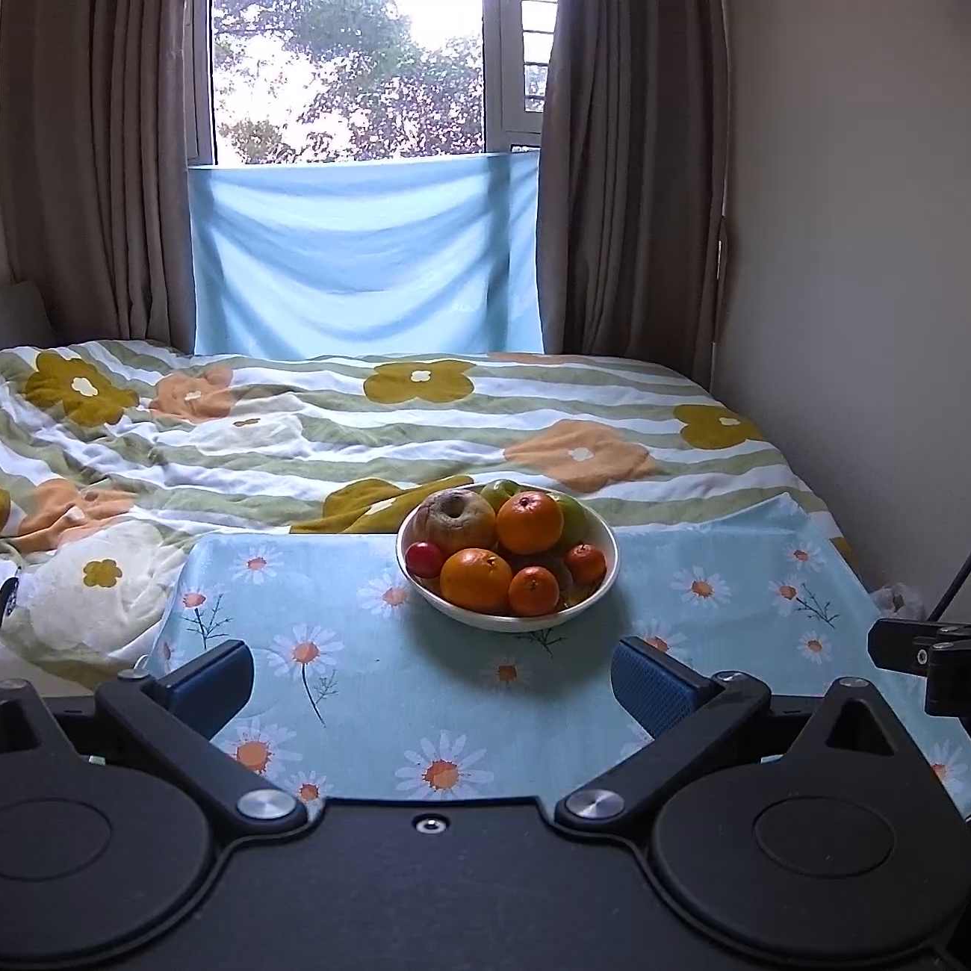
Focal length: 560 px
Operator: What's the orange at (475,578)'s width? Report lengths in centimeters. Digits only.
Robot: 5.5
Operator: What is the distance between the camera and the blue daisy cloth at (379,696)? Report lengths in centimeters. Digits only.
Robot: 39.6
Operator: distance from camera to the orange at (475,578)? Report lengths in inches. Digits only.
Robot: 16.7
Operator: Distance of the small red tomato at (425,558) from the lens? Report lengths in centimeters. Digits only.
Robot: 45.2
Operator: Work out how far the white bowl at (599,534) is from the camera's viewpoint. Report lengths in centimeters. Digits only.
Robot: 50.5
